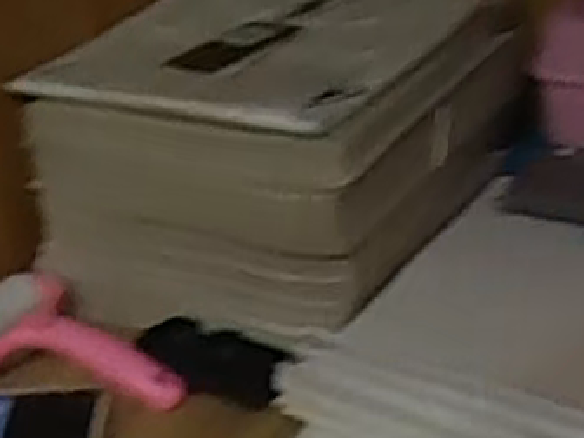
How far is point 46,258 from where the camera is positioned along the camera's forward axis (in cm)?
83.7

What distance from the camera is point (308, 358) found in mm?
700

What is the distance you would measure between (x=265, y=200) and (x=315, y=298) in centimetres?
7.5

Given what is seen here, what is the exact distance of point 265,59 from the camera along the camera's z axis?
81.7 centimetres

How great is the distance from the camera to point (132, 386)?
72.8 centimetres

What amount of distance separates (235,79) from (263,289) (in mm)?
161

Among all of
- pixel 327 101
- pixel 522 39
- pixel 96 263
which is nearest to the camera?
pixel 327 101

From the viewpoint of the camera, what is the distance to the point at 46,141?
797 mm

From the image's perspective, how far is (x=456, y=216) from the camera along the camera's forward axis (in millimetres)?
863

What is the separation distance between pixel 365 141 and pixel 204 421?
0.211 m

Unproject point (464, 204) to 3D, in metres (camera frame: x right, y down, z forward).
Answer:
(0.139, -0.011, 0.886)

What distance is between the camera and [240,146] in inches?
28.10

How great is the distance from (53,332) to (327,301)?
190mm

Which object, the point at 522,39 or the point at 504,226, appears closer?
the point at 504,226

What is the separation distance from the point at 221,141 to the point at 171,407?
0.181 metres

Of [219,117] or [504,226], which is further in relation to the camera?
[504,226]

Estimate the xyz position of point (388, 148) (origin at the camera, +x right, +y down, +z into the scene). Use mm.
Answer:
(63, -46, 728)

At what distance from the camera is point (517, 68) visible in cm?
95.8

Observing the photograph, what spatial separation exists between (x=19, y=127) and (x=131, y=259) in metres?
0.134

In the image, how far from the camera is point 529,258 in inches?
33.22

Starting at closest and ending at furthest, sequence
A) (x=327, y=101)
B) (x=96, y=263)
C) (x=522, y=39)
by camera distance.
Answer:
(x=327, y=101)
(x=96, y=263)
(x=522, y=39)

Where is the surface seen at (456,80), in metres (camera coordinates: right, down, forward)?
(0.124, -0.105, 0.845)
